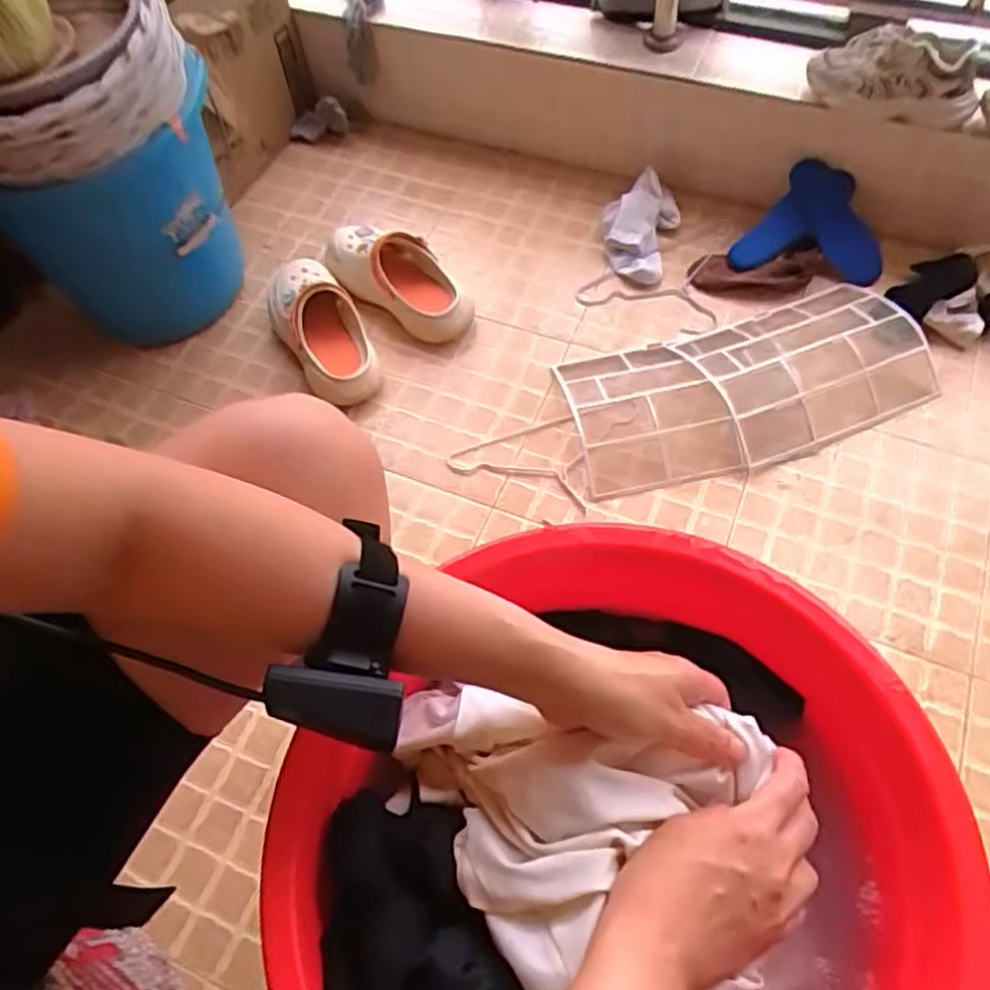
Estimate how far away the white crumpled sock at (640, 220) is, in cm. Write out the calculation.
Edges: (656, 172), (621, 279)
Real size ~ 17.7 cm
Size in pixels = sqrt((656 - 621)**2 + (279 - 172)**2) = 113 px
Focal length ~ 750 px
Distance from the camera = focal length * real size / size in pixels = 750 * 17.7 / 113 = 117.5 cm
